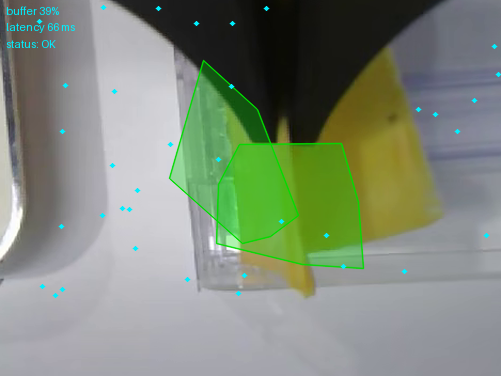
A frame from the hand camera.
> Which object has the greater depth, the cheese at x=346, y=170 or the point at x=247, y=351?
The point at x=247, y=351.
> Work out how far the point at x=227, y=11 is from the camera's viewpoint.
6.9cm.
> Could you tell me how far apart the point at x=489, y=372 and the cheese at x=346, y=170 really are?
13.0cm.
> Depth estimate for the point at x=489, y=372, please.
20.0cm.
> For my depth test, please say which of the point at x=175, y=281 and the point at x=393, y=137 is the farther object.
The point at x=175, y=281.
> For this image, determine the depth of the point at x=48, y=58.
20.7cm.
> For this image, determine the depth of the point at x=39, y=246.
20.1cm.
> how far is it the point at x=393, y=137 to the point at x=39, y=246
14.1cm.
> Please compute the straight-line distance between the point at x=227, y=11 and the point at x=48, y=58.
15.7cm.
